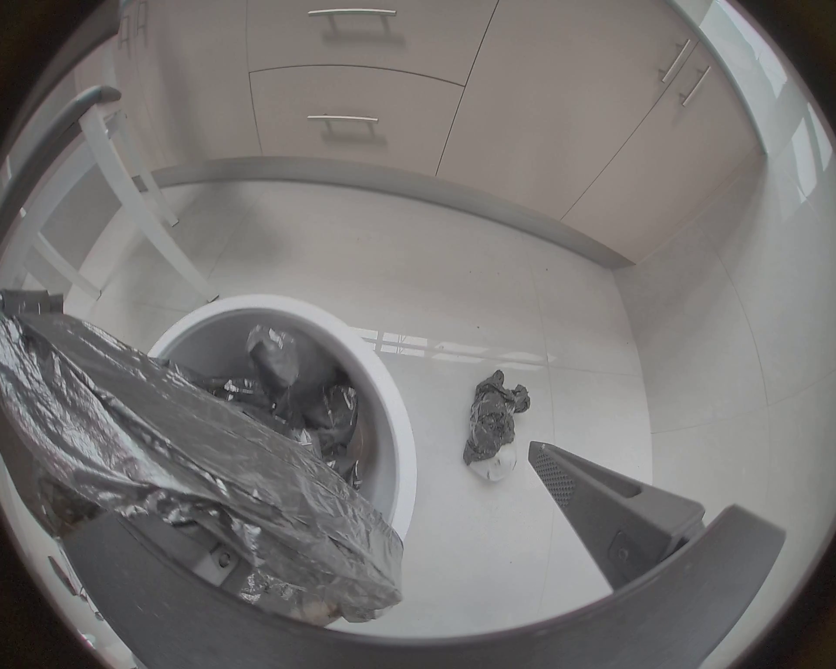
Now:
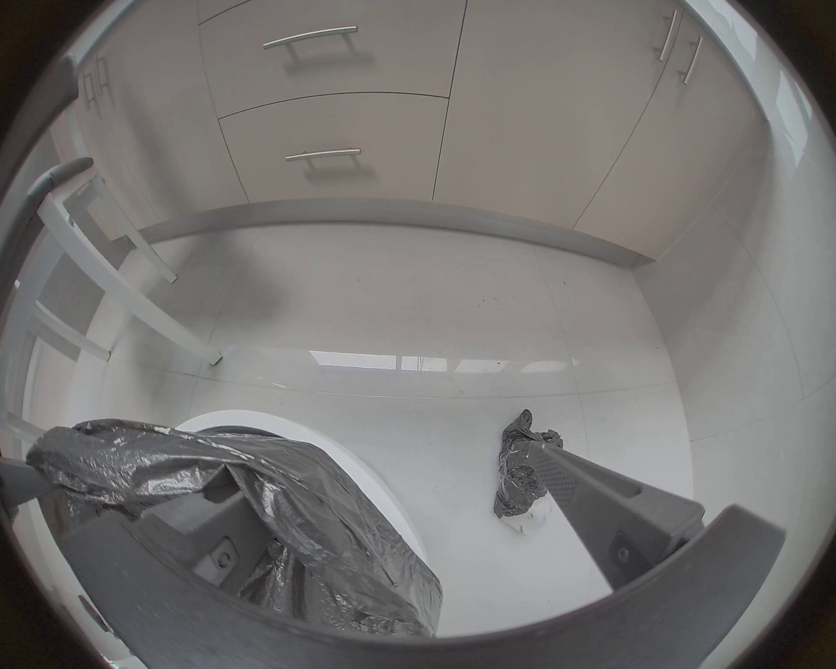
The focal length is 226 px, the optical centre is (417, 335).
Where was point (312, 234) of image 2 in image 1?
[318, 194]
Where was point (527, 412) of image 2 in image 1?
[499, 372]
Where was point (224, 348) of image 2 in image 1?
[221, 288]
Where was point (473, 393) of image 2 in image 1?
[453, 350]
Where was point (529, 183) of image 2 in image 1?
[525, 173]
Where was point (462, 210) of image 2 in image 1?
[461, 190]
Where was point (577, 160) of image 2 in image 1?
[571, 159]
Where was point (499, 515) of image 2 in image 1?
[468, 462]
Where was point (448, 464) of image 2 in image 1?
[424, 409]
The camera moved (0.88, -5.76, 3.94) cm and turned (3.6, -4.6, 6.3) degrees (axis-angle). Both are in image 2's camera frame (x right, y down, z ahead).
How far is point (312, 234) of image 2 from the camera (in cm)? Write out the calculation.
Same point in image 1: (318, 194)
Lens distortion: too large to triangulate
Depth by eye ≈ 54.1 cm
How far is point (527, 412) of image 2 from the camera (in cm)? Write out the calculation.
Same point in image 1: (499, 372)
Lens distortion: too large to triangulate
Depth by eye ≈ 37.0 cm
